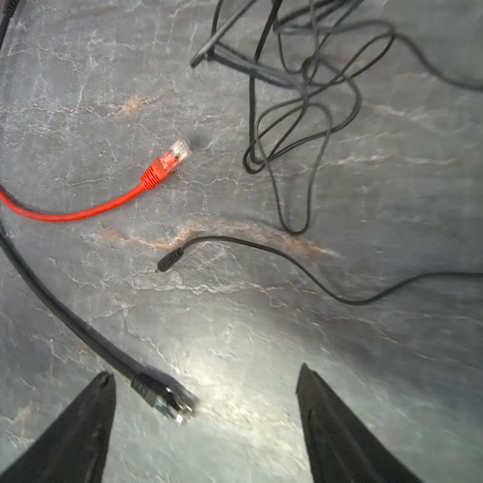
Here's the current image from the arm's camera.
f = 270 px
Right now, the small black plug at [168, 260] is 10 cm from the gripper tips.
